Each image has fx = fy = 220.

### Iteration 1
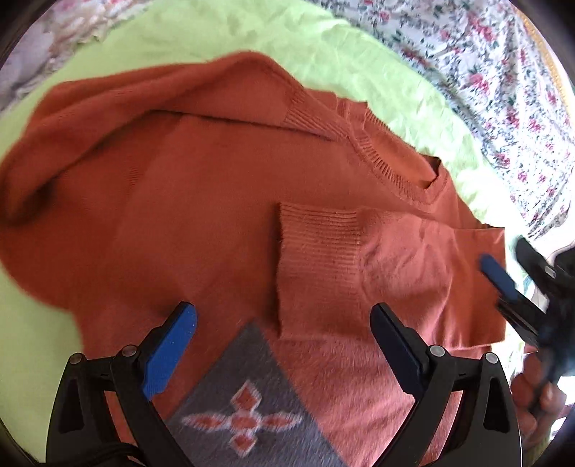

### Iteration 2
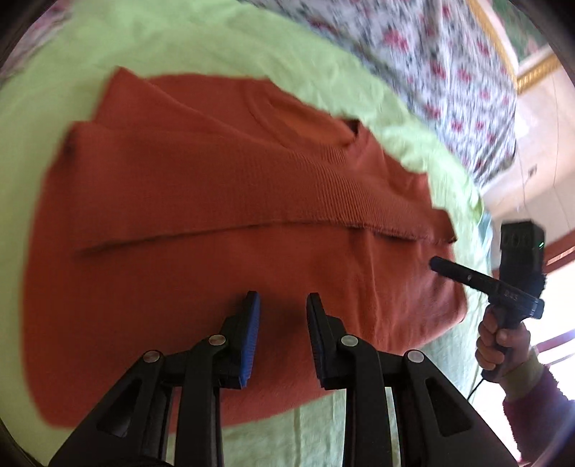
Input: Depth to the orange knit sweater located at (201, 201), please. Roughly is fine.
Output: About 0.12 m
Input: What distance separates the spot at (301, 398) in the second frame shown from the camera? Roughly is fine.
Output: About 0.12 m
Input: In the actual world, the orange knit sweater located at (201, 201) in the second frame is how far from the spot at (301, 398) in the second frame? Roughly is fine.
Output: About 0.14 m
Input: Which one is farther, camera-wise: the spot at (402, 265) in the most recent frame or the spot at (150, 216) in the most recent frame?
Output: The spot at (402, 265) in the most recent frame
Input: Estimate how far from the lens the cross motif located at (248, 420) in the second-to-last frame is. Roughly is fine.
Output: About 0.10 m
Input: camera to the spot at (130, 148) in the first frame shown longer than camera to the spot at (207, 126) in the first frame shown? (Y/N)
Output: N
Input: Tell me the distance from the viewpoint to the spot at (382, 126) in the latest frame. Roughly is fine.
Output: About 0.31 m
